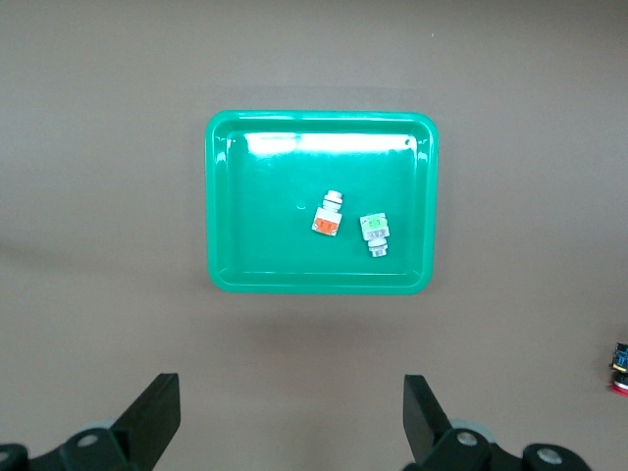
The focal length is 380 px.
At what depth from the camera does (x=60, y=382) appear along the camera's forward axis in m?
0.612

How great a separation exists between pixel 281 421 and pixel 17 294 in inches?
18.30

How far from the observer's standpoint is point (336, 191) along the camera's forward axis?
21.66 inches

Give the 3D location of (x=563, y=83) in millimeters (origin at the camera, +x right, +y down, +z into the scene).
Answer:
(362, -229, 553)

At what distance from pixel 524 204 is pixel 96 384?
28.88 inches

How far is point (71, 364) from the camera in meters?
0.608

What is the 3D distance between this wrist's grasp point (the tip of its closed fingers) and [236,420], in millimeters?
526

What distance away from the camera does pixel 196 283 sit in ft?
1.939

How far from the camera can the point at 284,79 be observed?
553 millimetres

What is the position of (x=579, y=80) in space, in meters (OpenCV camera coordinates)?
(0.385, -0.233, 0.553)

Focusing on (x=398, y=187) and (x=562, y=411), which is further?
(x=562, y=411)

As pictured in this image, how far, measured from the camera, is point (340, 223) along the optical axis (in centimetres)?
57.8

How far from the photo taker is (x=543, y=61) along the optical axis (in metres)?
0.549

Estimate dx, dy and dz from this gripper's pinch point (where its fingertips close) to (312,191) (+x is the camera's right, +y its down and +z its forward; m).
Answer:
(0.004, -0.134, 0.408)

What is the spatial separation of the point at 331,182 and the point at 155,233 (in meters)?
0.280

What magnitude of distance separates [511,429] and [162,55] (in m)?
0.800

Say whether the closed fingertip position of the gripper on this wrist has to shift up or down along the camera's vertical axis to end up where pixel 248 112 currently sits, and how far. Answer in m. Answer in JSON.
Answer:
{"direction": "up", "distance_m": 0.242}

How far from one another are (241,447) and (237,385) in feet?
0.365

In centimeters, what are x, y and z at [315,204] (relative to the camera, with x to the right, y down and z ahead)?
(-0.2, -5.3, 57.5)

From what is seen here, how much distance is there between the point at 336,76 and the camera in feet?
1.813

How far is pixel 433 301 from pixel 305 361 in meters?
0.223

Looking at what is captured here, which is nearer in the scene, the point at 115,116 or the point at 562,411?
the point at 115,116

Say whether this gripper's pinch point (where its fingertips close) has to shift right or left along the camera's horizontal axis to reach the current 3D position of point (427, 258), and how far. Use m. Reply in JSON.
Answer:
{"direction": "right", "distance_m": 0.172}

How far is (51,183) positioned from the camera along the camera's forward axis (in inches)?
22.52

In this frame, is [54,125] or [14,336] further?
[14,336]
